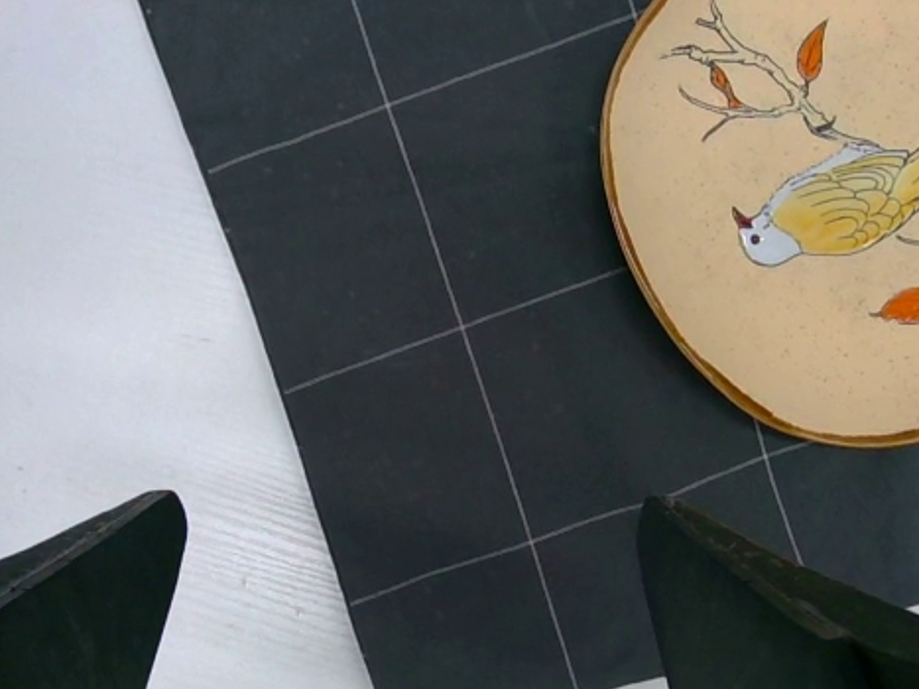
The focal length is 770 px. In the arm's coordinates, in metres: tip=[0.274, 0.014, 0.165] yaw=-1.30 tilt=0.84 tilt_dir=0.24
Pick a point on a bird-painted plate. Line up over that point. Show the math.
Bird-painted plate: at (837, 132)
Spot straight below the gripper: (415, 448)
Gap right in the image ≈ 0.156 m
Gap up in the image ≈ 0.118 m
Image right, in the arm's axes = (cos(yaw), sin(yaw)) = (cos(-1.30), sin(-1.30)) = (0.267, -0.964)
Image up, in the arm's axes = (-sin(yaw), cos(yaw)) = (0.964, 0.267)
Move = gap right × image right + gap up × image up = 0.156 × (0.267, -0.964) + 0.118 × (0.964, 0.267) = (0.155, -0.119) m
Target = tip + move = (0.274, 0.014) + (0.155, -0.119) = (0.429, -0.105) m
Distance to move = √(0.155² + (-0.119)²) = 0.195 m
Lined up before moving (within 0.02 m)? 0.195 ≥ 0.02, so no
